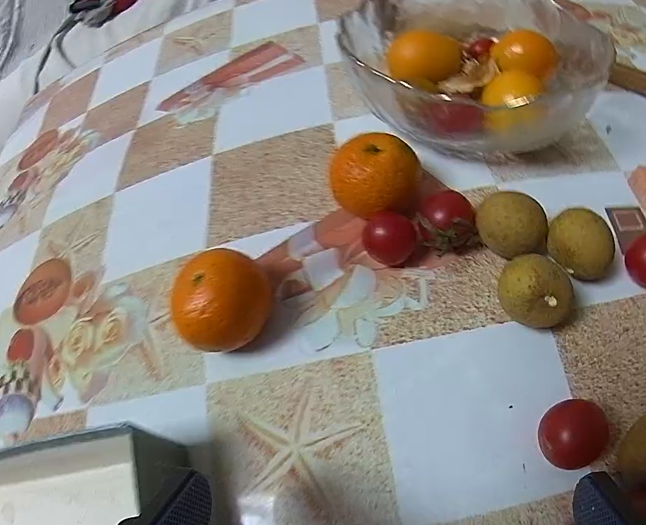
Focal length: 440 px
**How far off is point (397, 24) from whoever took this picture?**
Around 8.7 in.

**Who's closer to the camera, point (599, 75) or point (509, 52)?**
Point (599, 75), it seems.

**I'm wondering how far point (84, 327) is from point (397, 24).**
Looks like 9.0 in.

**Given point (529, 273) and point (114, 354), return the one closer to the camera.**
Point (529, 273), it seems.

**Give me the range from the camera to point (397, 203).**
6.5 in.

